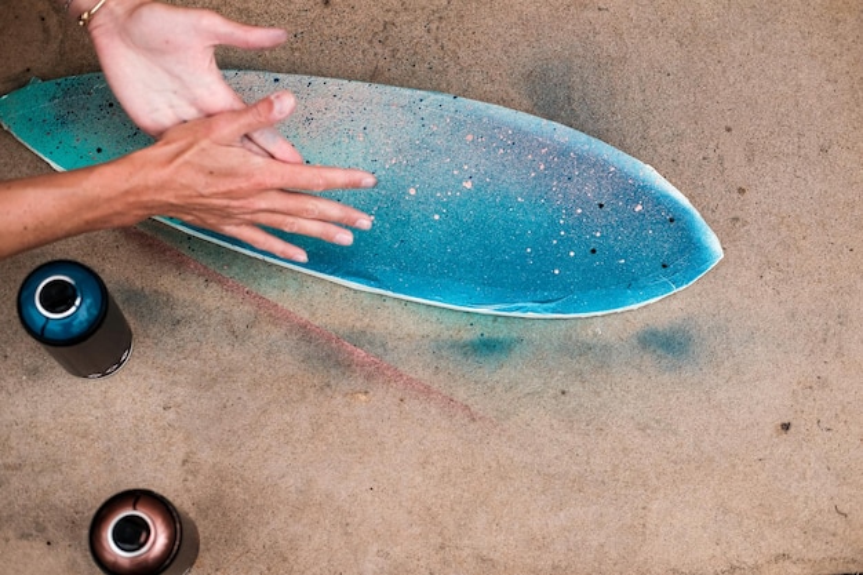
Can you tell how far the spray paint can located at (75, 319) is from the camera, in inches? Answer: It's about 31 inches away.
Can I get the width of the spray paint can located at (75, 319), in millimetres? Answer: 64 millimetres or so.
